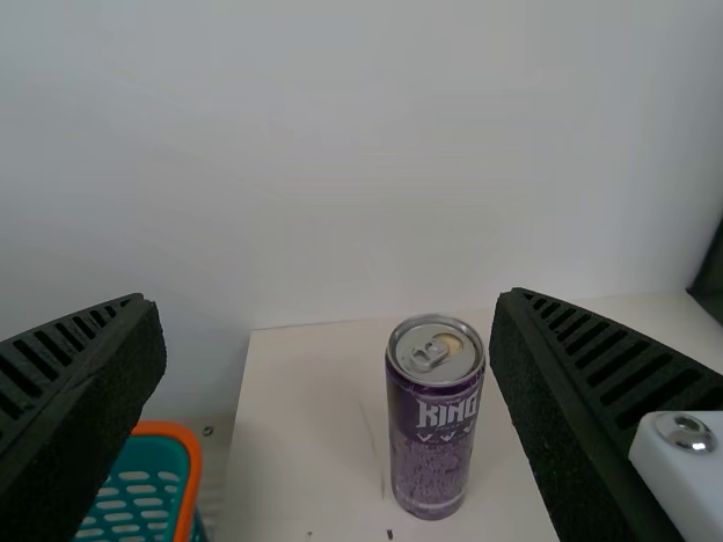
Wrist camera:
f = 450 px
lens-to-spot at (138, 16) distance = 322 mm
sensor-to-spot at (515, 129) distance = 388 mm
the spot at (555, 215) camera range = 440 mm
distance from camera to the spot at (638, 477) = 64 mm
